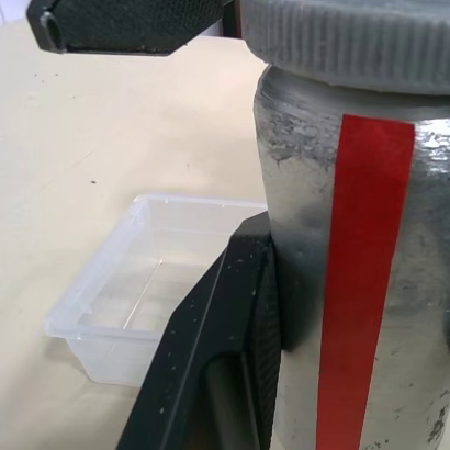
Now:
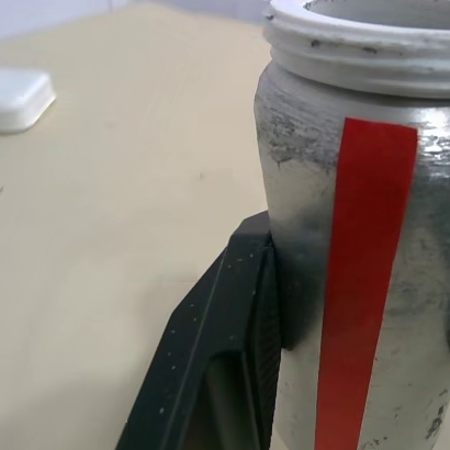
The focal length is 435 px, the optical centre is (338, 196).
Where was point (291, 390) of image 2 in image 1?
on the gripper
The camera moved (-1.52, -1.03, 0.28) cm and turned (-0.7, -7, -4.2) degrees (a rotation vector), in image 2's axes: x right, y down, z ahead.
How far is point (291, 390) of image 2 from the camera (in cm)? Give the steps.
Match in image 1: it moves with the camera, so can't triangulate
Depth by eye ≈ 8.6 cm
